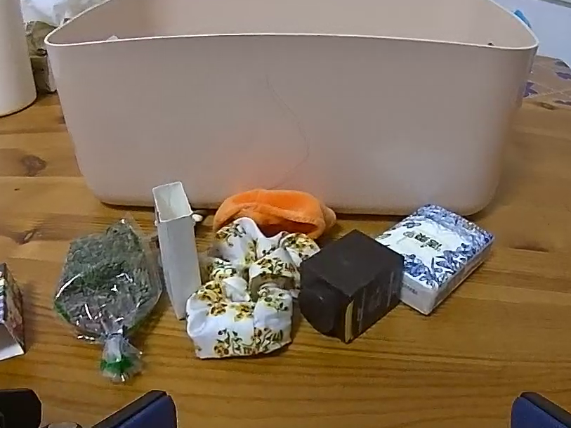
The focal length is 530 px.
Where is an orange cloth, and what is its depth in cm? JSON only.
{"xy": [277, 211], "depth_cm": 27.9}
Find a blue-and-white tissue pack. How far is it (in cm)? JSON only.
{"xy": [435, 253], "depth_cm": 26.6}
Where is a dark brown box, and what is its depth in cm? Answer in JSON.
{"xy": [351, 292], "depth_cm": 22.8}
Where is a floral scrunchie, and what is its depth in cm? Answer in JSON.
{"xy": [246, 299], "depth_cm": 24.3}
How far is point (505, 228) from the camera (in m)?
0.33
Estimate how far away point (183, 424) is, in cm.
20.7
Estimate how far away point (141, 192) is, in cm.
31.0
